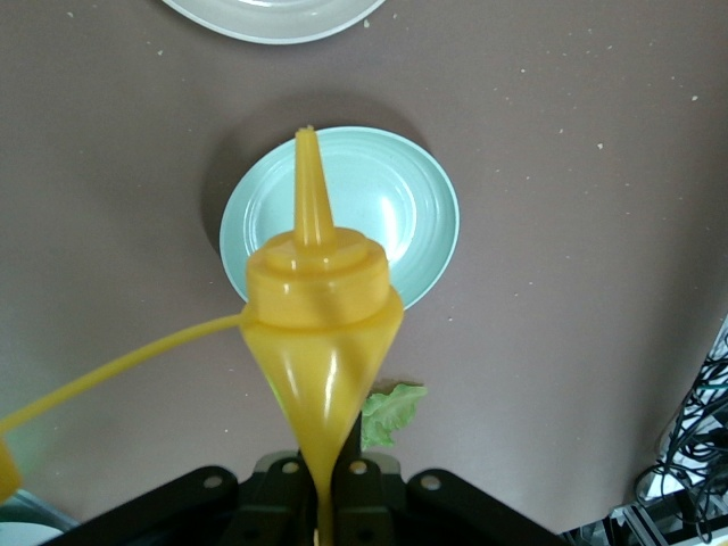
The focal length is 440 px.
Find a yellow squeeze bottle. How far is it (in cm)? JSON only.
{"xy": [324, 312], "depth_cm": 10.1}
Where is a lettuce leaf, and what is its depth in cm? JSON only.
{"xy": [388, 414], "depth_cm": 55.1}
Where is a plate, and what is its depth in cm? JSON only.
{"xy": [390, 192], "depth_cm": 36.8}
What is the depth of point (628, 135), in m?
0.39
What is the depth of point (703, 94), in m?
0.38
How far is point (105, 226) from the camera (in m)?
0.34
